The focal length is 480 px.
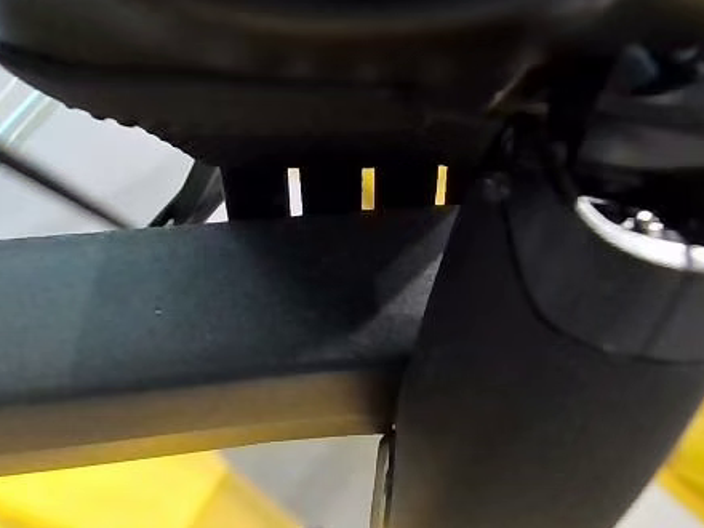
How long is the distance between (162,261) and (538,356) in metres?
0.071

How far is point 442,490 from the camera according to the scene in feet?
0.265

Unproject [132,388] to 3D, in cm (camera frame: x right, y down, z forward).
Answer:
(-3.9, 2.2, 8.6)

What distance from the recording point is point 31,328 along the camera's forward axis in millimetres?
91

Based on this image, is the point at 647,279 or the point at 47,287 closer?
the point at 647,279

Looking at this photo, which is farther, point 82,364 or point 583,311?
point 82,364

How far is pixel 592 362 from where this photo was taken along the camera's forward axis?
0.061m

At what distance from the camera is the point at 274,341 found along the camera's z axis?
8.7 centimetres

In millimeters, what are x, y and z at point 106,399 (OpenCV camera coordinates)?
(-43, 24, 86)

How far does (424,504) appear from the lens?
3.30 inches

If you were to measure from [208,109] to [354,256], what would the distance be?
1.62 inches

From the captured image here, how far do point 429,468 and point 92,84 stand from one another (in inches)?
2.99

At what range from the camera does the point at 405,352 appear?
0.277 ft

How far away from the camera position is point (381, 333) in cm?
8.6

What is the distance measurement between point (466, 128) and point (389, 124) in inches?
0.46

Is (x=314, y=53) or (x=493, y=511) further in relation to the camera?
(x=493, y=511)

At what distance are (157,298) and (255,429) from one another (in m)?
0.031

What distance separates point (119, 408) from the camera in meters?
0.087

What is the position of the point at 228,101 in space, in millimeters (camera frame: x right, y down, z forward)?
(-16, -20, 61)

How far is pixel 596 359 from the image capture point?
61mm
